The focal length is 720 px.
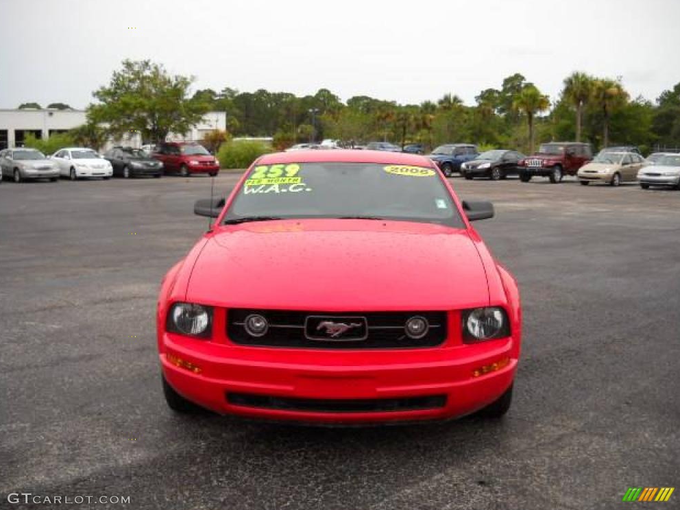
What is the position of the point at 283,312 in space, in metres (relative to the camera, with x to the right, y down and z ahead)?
(-0.26, 0.26, 3.28)

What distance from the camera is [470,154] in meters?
38.5

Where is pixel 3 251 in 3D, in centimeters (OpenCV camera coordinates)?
(-495, -5, 1058)

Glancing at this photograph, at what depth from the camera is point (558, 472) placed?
3.35 meters

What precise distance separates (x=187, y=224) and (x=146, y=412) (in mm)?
10578

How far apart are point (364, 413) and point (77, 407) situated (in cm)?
189

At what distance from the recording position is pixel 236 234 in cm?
419

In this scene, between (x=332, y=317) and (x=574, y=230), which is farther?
(x=574, y=230)

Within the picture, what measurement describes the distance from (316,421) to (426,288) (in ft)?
2.63

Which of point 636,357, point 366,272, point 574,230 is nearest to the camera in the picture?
point 366,272

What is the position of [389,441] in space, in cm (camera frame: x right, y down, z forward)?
(25, 96, 368)

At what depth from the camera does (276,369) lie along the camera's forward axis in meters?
3.15

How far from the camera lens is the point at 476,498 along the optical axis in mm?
3080

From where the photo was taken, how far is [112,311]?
6.56 metres

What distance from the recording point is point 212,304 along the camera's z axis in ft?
11.0

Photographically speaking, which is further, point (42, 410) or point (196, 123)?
point (196, 123)

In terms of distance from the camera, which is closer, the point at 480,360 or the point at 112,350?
the point at 480,360

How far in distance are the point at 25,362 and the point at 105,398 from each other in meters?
1.05

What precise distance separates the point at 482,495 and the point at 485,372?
0.55 m

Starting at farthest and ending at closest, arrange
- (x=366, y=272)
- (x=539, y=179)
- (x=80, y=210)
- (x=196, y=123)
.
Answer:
(x=196, y=123) → (x=539, y=179) → (x=80, y=210) → (x=366, y=272)

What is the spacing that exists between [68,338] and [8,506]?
2.76 metres

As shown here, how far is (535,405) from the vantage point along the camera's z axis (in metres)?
4.24

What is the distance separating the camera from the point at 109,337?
5.66 m
